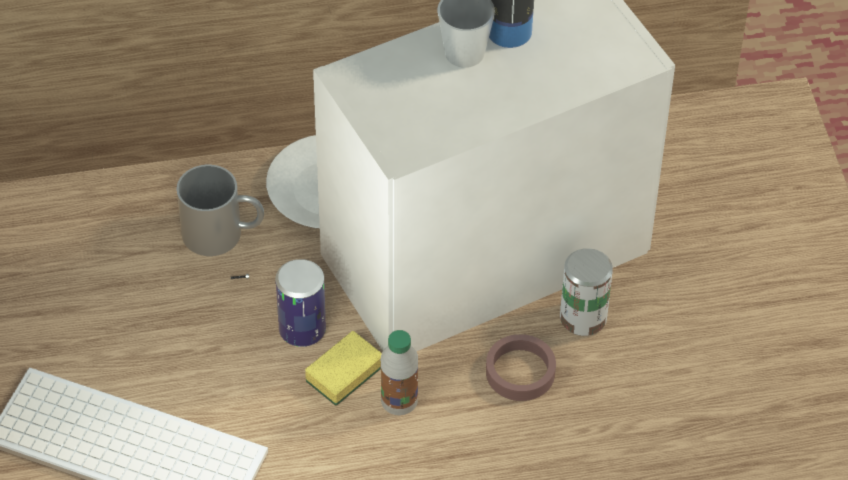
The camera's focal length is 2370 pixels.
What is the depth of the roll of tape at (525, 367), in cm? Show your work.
True size ~ 9.5 cm
Opposite edges: (486, 367), (555, 367)
Size in pixels = 555 - 486 = 69 px
Distance from the camera = focal length * true size / size in pixels = 2370 * 9.5 / 69 = 326.3 cm
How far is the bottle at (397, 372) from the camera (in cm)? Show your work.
True size ~ 4.8 cm
Opposite edges: (381, 372), (417, 372)
Size in pixels = 417 - 381 = 36 px
Distance from the camera = focal length * true size / size in pixels = 2370 * 4.8 / 36 = 316.0 cm
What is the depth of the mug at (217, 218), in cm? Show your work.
True size ~ 12.3 cm
Opposite edges: (179, 179), (238, 240)
Size in pixels = sqrt((238 - 179)**2 + (240 - 179)**2) = 85 px
Distance from the camera = focal length * true size / size in pixels = 2370 * 12.3 / 85 = 343.0 cm
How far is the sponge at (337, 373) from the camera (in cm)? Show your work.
True size ~ 9.9 cm
Opposite edges: (317, 390), (371, 345)
Size in pixels = sqrt((371 - 317)**2 + (390 - 345)**2) = 70 px
Distance from the camera = focal length * true size / size in pixels = 2370 * 9.9 / 70 = 335.2 cm
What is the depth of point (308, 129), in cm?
398.2
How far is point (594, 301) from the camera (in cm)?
325.1
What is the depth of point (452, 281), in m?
3.21
